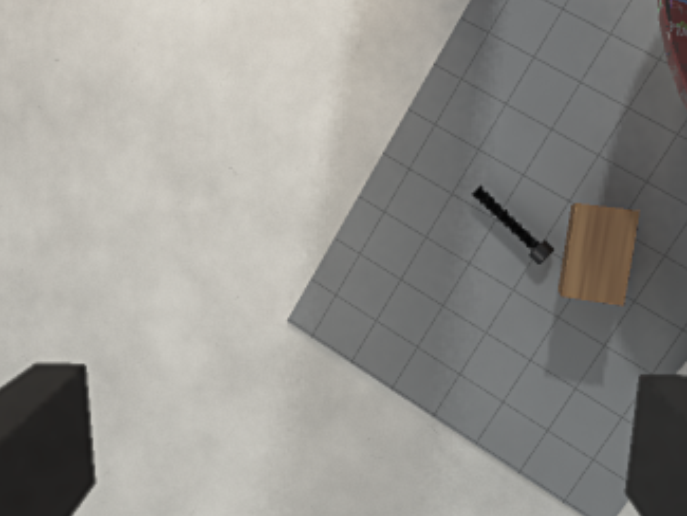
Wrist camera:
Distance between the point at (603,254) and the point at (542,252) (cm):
3.9
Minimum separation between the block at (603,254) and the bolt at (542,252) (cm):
0.5
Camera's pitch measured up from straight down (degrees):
15
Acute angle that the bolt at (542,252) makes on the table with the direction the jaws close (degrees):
43
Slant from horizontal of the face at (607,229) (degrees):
0
